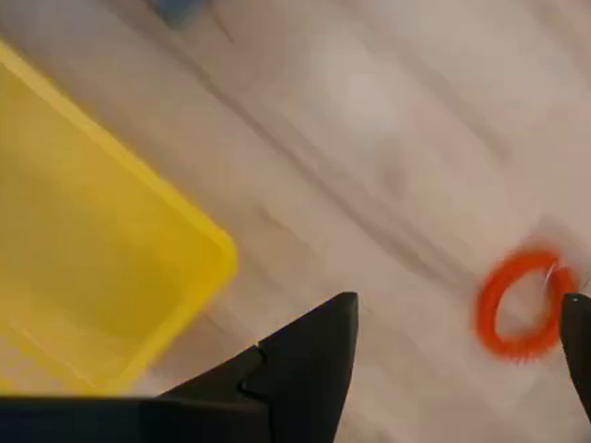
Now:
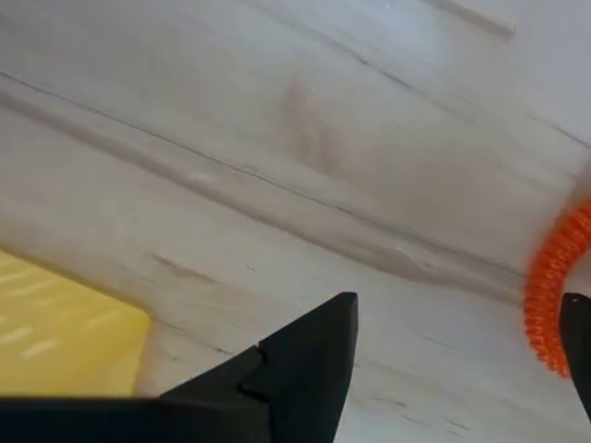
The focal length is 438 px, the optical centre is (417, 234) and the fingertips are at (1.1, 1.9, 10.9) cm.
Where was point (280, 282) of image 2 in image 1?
[332, 247]
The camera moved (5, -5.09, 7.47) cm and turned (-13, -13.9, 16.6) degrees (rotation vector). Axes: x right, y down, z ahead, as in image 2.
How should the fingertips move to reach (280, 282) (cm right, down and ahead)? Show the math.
Match in image 1: (332, 247)
Lens distortion: small
Without the rotation = (332, 247) rotated by (13, 13.9, -16.6) degrees = (431, 157)
Parallax in x = 431 - 280 = 151 px
Pixels from centre = 431 - 417 = 14 px
Depth = (focal length * move right - pixels from centre * move ahead) / parallax = (438 * 5 - 14 * 7.47) / 151 = (2190 - 104.58) / 151 = 2085.42 / 151 = 13.8 cm
Right of the camera = (x - centre x) * depth / focal length = (280 - 417) * 13.8 / 438 = -4.3 cm
Down from the camera = (y - centre y) * depth / focal length = (282 - 234) * 13.8 / 438 = 1.5 cm
From the fingertips = (right, down, depth) - fingertips = (-4.3, 1.5, 13.8) - (1.1, 1.9, 10.9) = (-5.4, -0.4, 2.9) cm
Is that point where the fingertips would close? no
